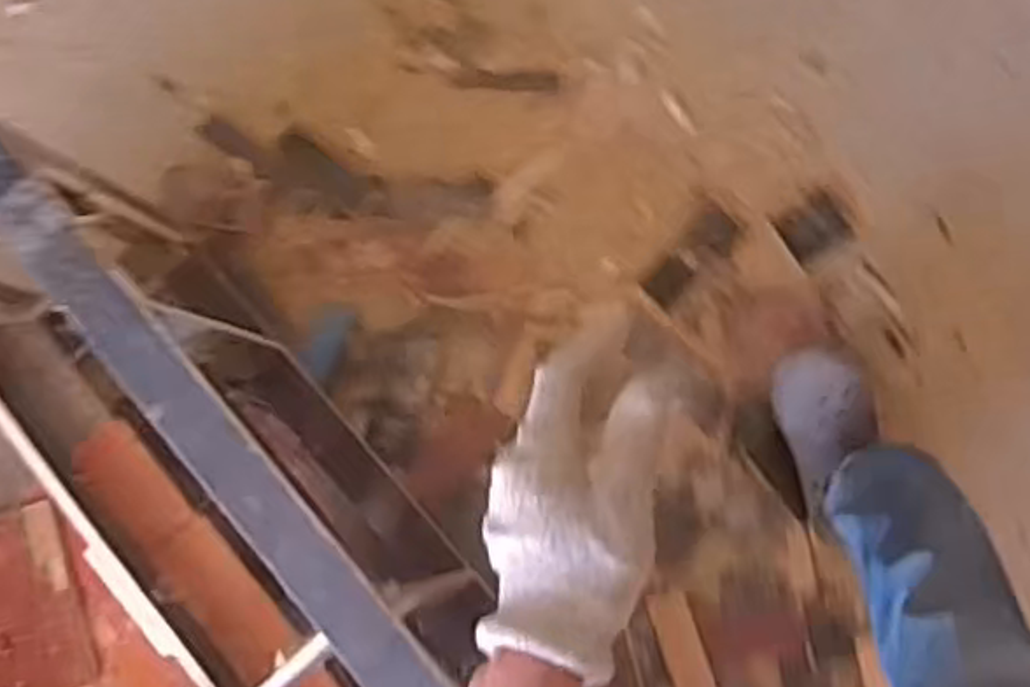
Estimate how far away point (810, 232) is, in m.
1.553
